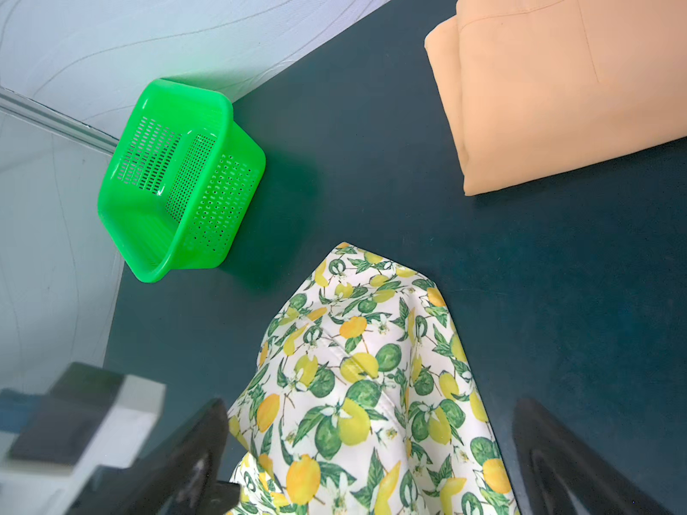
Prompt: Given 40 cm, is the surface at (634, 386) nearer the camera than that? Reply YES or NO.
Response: YES

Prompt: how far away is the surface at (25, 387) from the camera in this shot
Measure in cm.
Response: 62 cm

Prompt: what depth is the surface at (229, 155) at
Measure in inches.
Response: 16 in

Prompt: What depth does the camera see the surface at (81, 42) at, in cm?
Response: 50 cm

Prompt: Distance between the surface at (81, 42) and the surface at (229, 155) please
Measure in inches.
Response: 13 in

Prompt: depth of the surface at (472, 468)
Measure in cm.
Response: 22 cm

